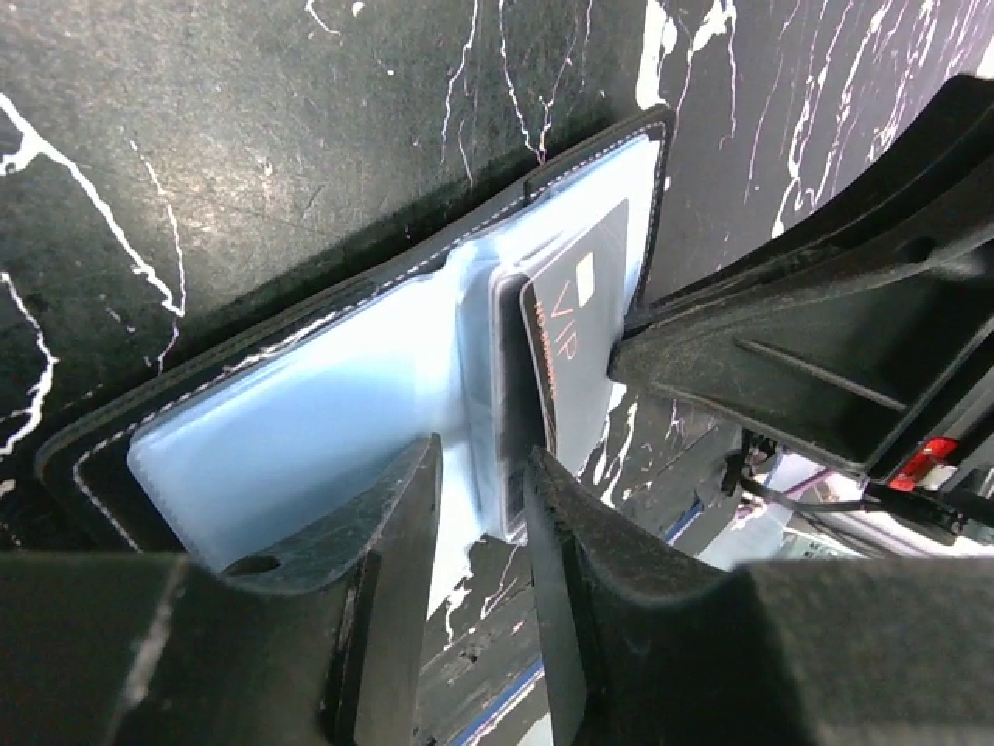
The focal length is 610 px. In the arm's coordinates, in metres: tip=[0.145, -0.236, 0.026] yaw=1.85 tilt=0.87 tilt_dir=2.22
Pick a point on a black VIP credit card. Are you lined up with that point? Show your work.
Black VIP credit card: at (575, 294)
Going straight down, the gripper lands at: (469, 448)
Offset right in the image ≈ 0.030 m
Offset up in the image ≈ 0.034 m
Image right, in the arm's axes = (cos(yaw), sin(yaw)) = (cos(1.85), sin(1.85)) = (-0.276, 0.961)
Image up, in the arm's axes = (-sin(yaw), cos(yaw)) = (-0.961, -0.276)
Move = offset right × image right + offset up × image up = 0.030 × (-0.276, 0.961) + 0.034 × (-0.961, -0.276) = (-0.041, 0.019) m
Target = tip + move = (0.145, -0.236) + (-0.041, 0.019) = (0.104, -0.217) m
Distance to move = √((-0.041)² + 0.019²) = 0.045 m
Lined up (within 0.02 m)? 0.045 ≥ 0.02, so no
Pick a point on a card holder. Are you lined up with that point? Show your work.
Card holder: at (243, 443)
Going straight down, the gripper lands at: (469, 448)
Offset right in the image ≈ -0.053 m
Offset up in the image ≈ 0.034 m
Image right, in the arm's axes = (cos(yaw), sin(yaw)) = (cos(1.85), sin(1.85)) = (-0.276, 0.961)
Image up, in the arm's axes = (-sin(yaw), cos(yaw)) = (-0.961, -0.276)
Move = offset right × image right + offset up × image up = -0.053 × (-0.276, 0.961) + 0.034 × (-0.961, -0.276) = (-0.018, -0.060) m
Target = tip + move = (0.145, -0.236) + (-0.018, -0.060) = (0.127, -0.296) m
Distance to move = √((-0.018)² + (-0.060)²) = 0.063 m
Lined up (within 0.02 m)? 0.063 ≥ 0.02, so no
